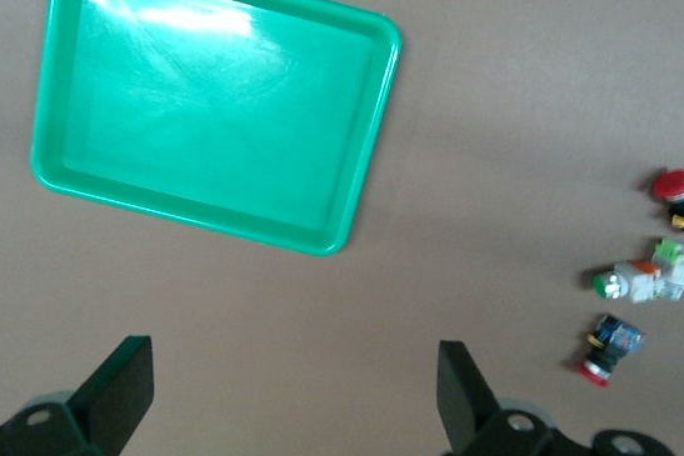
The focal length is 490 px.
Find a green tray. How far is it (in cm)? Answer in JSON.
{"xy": [210, 99], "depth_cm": 50.1}
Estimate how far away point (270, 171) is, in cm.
51.9
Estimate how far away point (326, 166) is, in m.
0.518
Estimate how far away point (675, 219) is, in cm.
51.4
